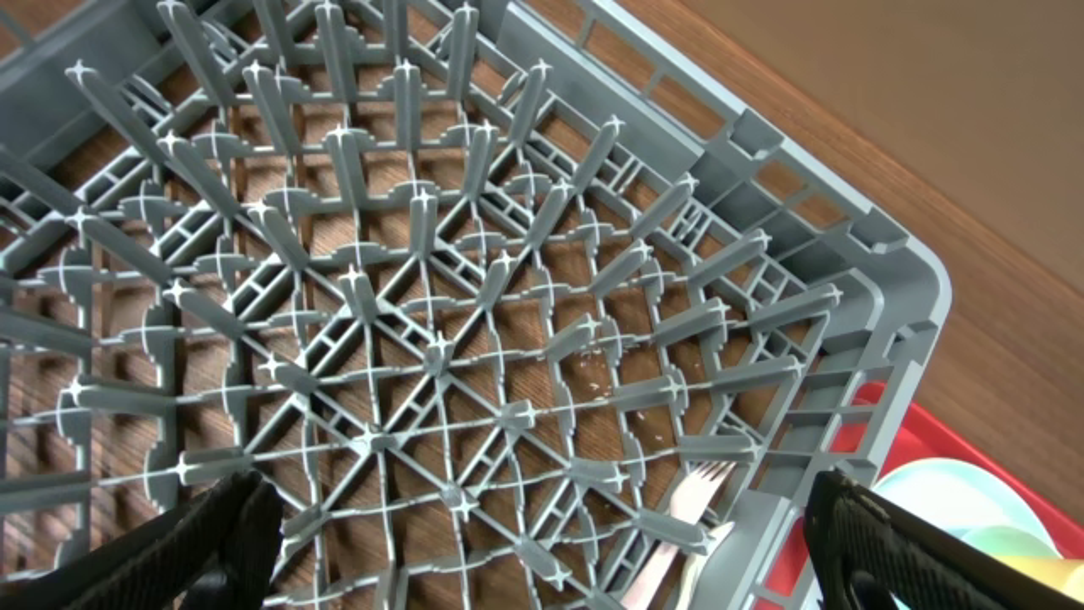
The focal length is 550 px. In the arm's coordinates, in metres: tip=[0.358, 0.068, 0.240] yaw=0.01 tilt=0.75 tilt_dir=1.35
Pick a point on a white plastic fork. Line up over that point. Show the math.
White plastic fork: pixel (695, 499)
Going straight down, the gripper lands at: (454, 472)
Offset right in the image ≈ 0.142 m
Offset up in the image ≈ -0.014 m
Image right, in the arm's axes = (cos(yaw), sin(yaw)) = (cos(0.01), sin(0.01)) = (1.000, 0.010)
Image up, in the arm's axes = (-sin(yaw), cos(yaw)) = (-0.010, 1.000)
Move = offset right × image right + offset up × image up = 0.142 × (1.000, 0.010) + (-0.014) × (-0.010, 1.000) = (0.142, -0.013) m
Goal = tip + move = (0.358, 0.068) + (0.142, -0.013) = (0.500, 0.055) m
Distance to move = √(0.142² + (-0.013)²) = 0.143 m
Already lined up (within 0.02 m)? 0.143 ≥ 0.02, so no
